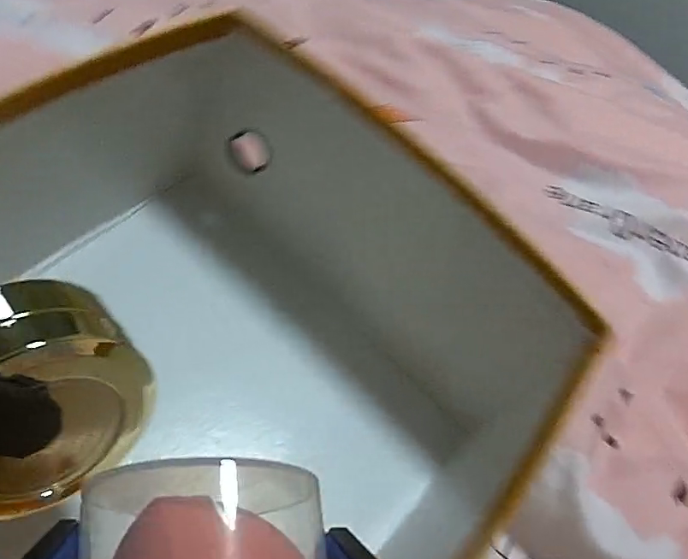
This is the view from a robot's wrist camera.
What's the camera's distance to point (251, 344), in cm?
Approx. 31.4 cm.
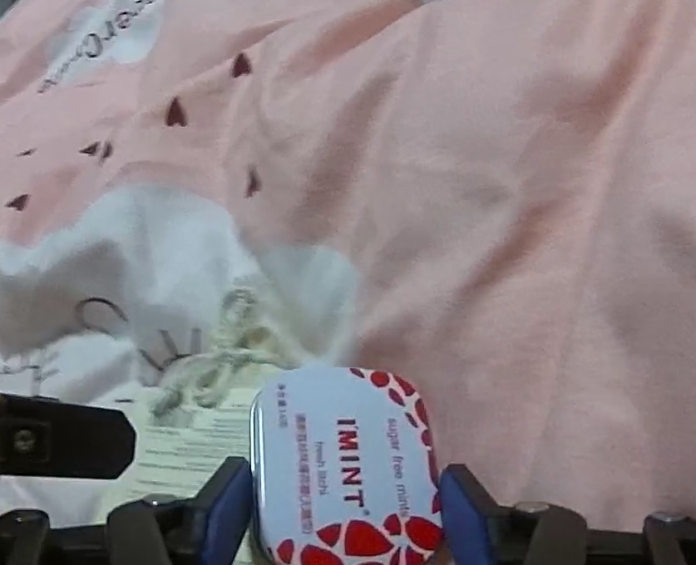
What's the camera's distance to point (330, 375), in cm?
Approx. 14.6 cm.
